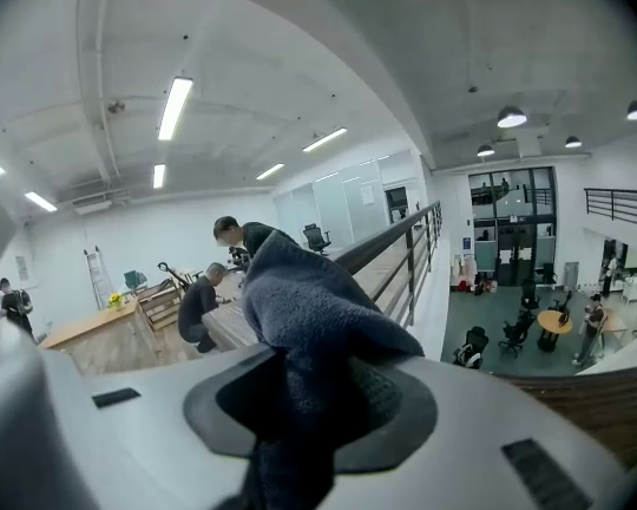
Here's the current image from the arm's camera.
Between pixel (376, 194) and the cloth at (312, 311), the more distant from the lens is pixel (376, 194).
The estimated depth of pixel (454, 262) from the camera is 6.36 m.
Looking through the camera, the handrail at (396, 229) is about 0.99 m away.
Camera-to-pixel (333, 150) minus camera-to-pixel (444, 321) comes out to 3.74 m.
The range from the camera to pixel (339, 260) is 0.54 m.
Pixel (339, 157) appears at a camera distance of 5.12 m.
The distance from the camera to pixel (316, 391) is 0.09 m.
